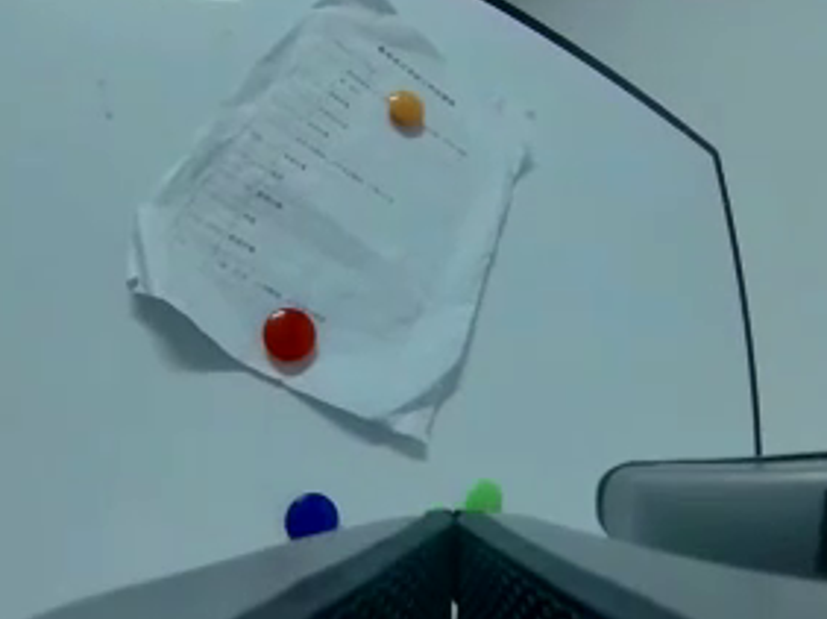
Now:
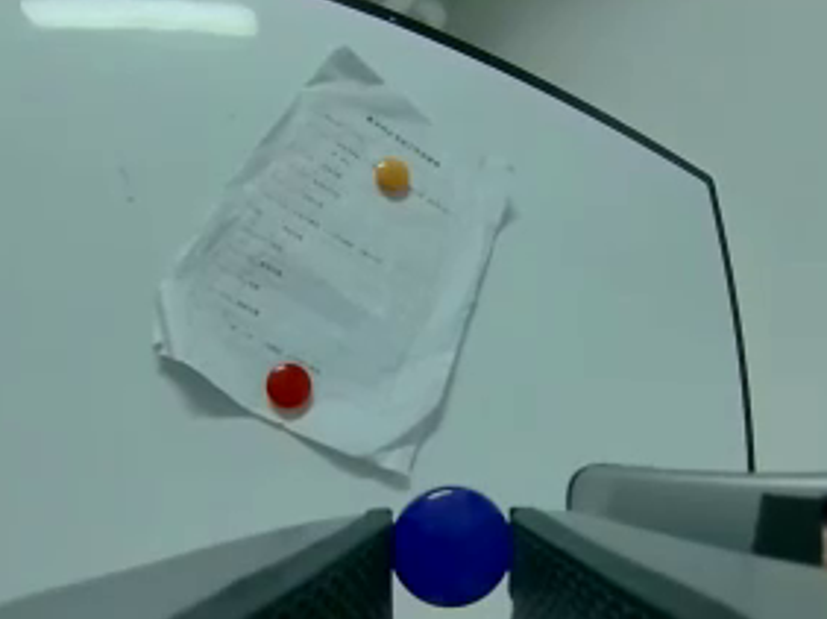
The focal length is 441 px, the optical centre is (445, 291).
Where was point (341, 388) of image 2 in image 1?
[349, 340]
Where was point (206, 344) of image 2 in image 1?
[192, 282]
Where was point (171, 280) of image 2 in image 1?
[153, 207]
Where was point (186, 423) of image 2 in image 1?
[166, 376]
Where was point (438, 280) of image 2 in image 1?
[455, 225]
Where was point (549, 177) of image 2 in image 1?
[566, 129]
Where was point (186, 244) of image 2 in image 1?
[171, 169]
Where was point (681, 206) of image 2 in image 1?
[688, 177]
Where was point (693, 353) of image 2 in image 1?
[705, 322]
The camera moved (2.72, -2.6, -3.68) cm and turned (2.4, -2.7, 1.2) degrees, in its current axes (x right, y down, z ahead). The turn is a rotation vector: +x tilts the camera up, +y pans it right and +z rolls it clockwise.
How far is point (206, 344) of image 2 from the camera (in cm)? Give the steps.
In image 1: (192, 282)
Lens distortion: too large to triangulate
Depth by eye ≈ 25.7 cm
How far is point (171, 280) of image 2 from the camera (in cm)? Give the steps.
In image 1: (153, 207)
Lens distortion: too large to triangulate
Depth by eye ≈ 25.7 cm
